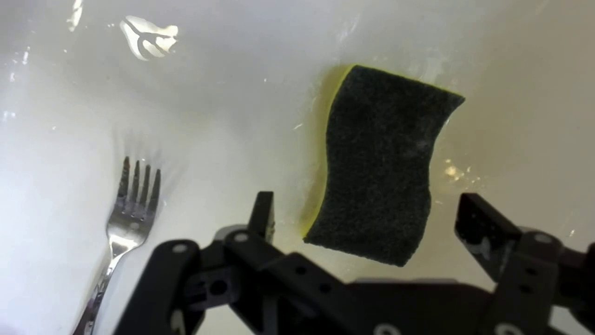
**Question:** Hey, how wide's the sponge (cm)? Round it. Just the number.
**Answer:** 7

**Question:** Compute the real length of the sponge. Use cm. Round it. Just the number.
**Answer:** 12

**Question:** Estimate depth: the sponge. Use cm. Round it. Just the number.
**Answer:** 21

